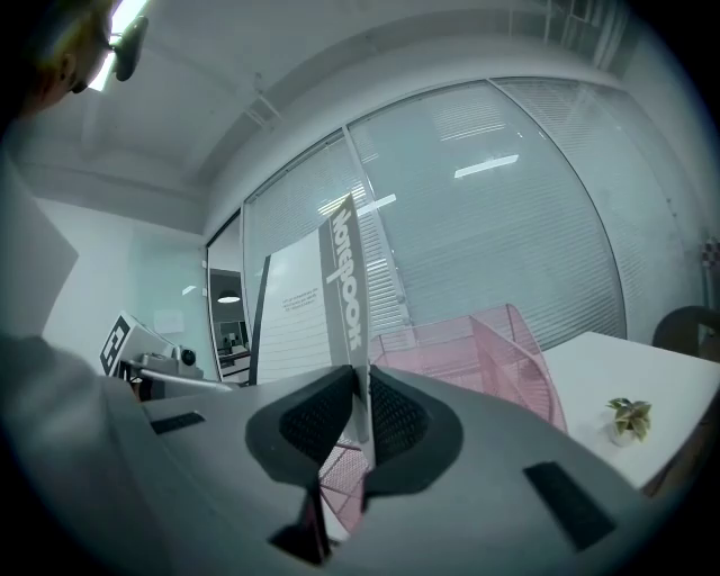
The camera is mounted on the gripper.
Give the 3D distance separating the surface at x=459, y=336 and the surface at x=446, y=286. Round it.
0.33 metres.
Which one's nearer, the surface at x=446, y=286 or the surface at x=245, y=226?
The surface at x=446, y=286.
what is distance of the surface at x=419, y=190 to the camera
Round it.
0.72 metres.
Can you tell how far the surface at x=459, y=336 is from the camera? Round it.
0.36 metres.
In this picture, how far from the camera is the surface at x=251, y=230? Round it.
1.25 metres.
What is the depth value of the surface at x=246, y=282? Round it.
1.18 metres.
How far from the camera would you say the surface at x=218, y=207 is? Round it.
1.56 metres.
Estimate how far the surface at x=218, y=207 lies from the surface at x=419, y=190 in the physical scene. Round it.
2.17 metres.
